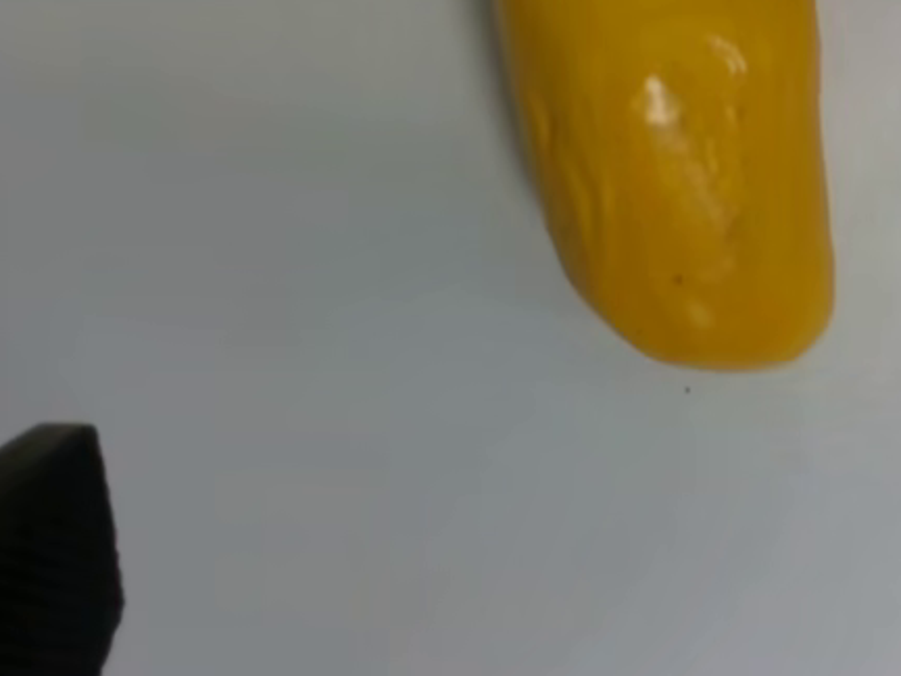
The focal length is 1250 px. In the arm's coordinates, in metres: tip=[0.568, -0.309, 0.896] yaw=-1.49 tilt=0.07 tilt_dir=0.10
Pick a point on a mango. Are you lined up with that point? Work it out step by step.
Mango: pixel (668, 88)
Spot straight below the gripper: (634, 168)
Offset right in the image ≈ 0.006 m
Offset up in the image ≈ 0.015 m
Image right, in the arm's axes = (cos(yaw), sin(yaw)) = (cos(-1.49), sin(-1.49)) = (0.081, -0.997)
Image up, in the arm's axes = (-sin(yaw), cos(yaw)) = (0.997, 0.081)
Move = offset right × image right + offset up × image up = 0.006 × (0.081, -0.997) + 0.015 × (0.997, 0.081) = (0.015, -0.005) m
New position = tip + move = (0.568, -0.309) + (0.015, -0.005) = (0.583, -0.314) m
Distance to move = √(0.015² + (-0.005)²) = 0.016 m
Lined up (within 0.02 m)? 0.016 < 0.02, so yes
